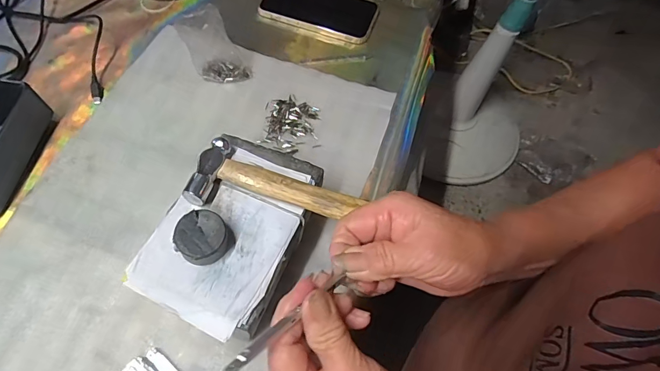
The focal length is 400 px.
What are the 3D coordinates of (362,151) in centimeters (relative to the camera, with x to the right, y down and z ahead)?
(3.3, -3.6, 43.6)

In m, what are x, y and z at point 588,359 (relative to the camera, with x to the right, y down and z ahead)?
(0.136, 0.092, 0.230)

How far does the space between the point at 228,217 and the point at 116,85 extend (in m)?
0.24

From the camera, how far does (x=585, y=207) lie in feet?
0.98

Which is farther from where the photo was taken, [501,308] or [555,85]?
[555,85]

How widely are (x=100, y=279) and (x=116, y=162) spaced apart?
121 millimetres

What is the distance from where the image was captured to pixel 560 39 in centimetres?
127.2

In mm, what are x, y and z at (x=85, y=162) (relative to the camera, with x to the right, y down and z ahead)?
(-251, -24, 391)

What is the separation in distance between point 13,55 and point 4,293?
285 millimetres

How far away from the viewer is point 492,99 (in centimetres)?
112.8

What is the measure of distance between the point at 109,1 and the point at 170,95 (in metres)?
0.18

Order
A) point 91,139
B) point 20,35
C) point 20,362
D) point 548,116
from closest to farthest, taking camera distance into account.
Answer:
point 20,362
point 91,139
point 20,35
point 548,116

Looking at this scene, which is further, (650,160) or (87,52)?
(87,52)

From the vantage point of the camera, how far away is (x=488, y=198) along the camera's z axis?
1.02 metres

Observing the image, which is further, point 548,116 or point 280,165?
point 548,116

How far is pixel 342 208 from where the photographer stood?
1.059 feet

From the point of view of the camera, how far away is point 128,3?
0.50 metres

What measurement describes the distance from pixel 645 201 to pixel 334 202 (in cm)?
21.3

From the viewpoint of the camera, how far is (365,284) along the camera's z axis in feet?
0.84

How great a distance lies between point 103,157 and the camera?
0.40 meters

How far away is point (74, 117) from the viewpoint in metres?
0.42

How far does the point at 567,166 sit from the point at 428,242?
3.160 ft

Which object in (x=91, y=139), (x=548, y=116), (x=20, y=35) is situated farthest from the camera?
(x=548, y=116)
